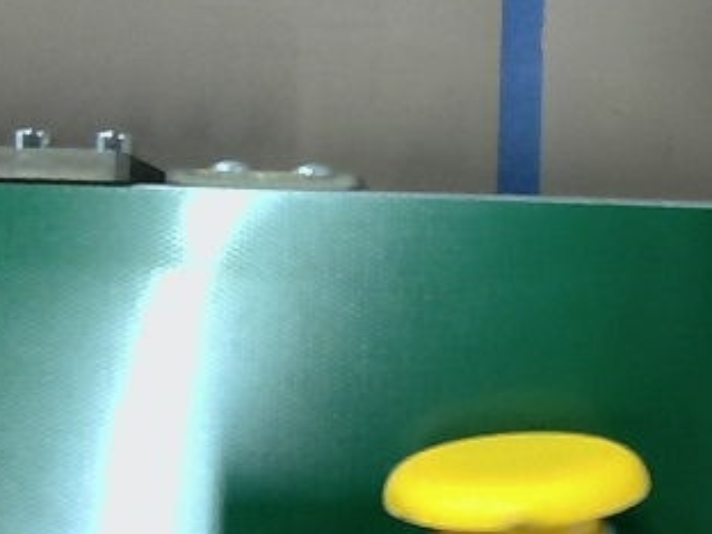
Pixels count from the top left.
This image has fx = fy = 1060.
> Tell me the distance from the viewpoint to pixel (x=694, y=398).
7.0 in.
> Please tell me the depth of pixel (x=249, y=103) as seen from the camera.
10.1 in.
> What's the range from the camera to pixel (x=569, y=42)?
9.8 in.
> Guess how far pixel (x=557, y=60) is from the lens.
9.8 in.
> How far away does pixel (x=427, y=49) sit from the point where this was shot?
9.9 in.
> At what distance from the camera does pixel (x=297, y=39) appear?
10.0 in.
